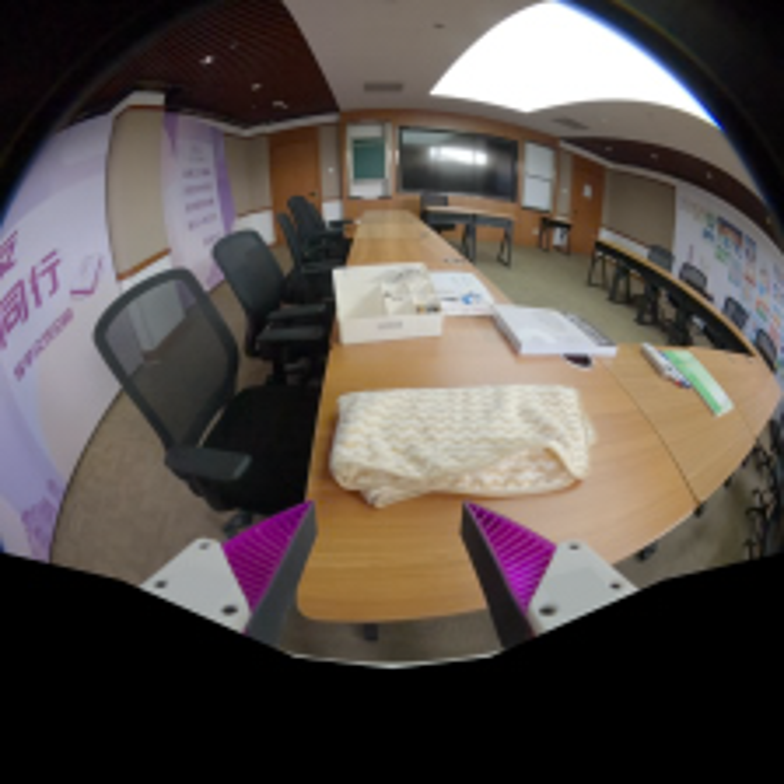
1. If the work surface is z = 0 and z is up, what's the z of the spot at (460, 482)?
0.018 m
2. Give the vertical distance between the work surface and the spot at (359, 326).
0.037 m
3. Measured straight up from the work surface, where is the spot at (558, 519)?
0.000 m
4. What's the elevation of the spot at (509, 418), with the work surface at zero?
0.029 m
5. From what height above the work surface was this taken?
0.308 m
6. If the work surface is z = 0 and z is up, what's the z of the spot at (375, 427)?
0.031 m
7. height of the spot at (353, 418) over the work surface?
0.040 m
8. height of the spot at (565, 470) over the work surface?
0.021 m
